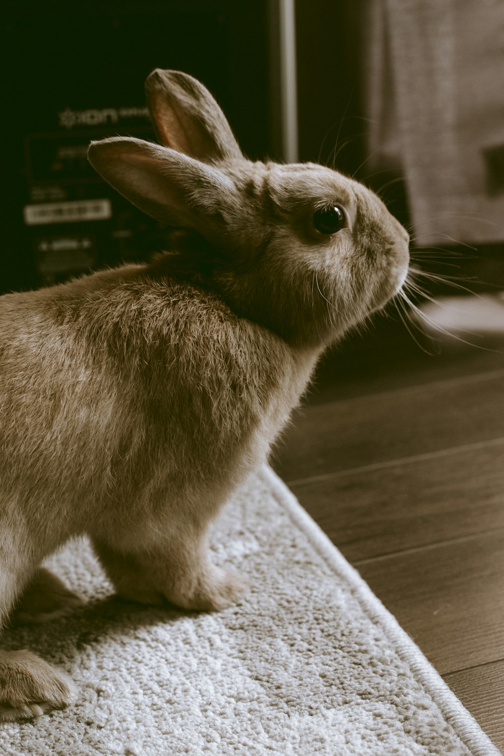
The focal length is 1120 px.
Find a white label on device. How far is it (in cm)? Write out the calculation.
Position in the image: (67, 211)
Opposite edges: (23, 215), (111, 208)
Apparent span = √((111 − 23)² + (215 − 208)²) = 88 px
True span ≈ 5.8 cm
Depth = focal length × true span ÷ apparent span = 1120 × 5.8 ÷ 88 = 73.8 cm
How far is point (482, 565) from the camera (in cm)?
56.1
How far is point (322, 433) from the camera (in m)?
0.711
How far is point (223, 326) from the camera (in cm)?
48.9
